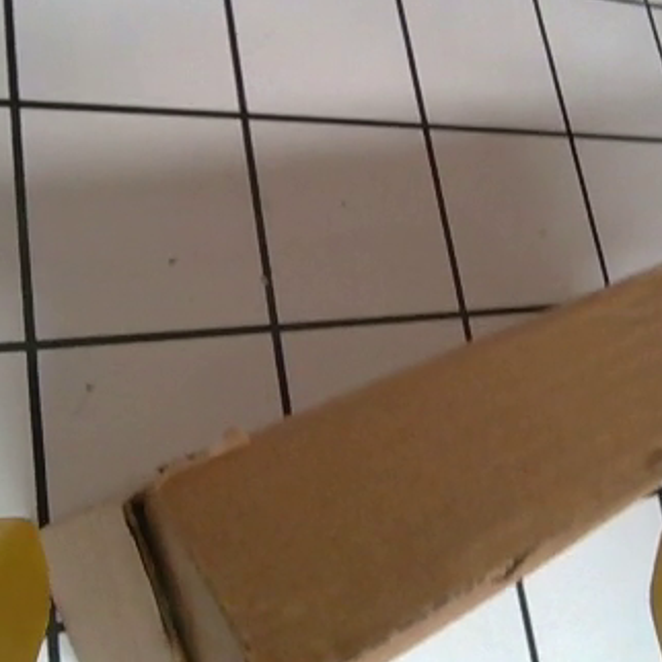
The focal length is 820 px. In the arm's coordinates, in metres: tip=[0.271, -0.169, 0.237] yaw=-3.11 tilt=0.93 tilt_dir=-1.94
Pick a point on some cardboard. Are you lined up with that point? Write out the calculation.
Cardboard: at (303, 552)
Where the gripper would land if lowered straight down: (196, 563)
Offset right in the picture ≈ 0.018 m
Offset up in the picture ≈ 0.002 m
Picture right, in the arm's axes = (cos(yaw), sin(yaw)) = (cos(-3.11), sin(-3.11)) = (-1.000, -0.032)
Picture up, in the arm's axes = (-sin(yaw), cos(yaw)) = (0.032, -1.000)
Move = offset right × picture right + offset up × picture up = 0.018 × (-1.000, -0.032) + 0.002 × (0.032, -1.000) = (-0.018, -0.003) m
Goal = tip + move = (0.271, -0.169) + (-0.018, -0.003) = (0.253, -0.172) m
Length of the move = √((-0.018)² + (-0.003)²) = 0.018 m
Lined up (within 0.02 m)? 0.018 < 0.02, so yes
